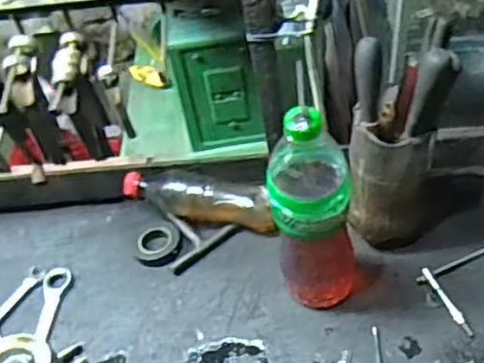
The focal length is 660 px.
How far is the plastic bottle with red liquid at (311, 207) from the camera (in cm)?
65.5
